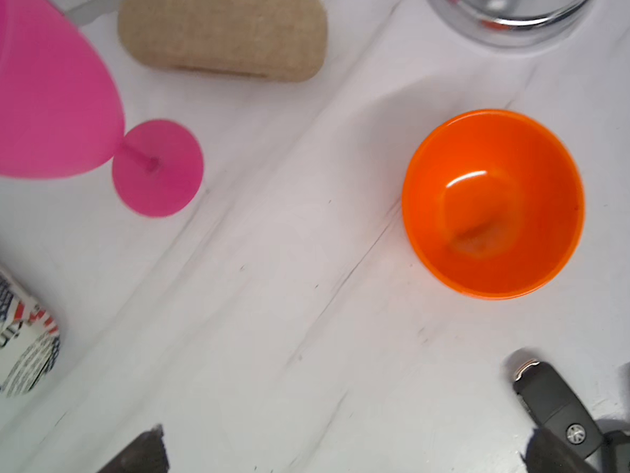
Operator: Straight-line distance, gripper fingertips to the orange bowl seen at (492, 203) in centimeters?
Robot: about 21.6 centimetres
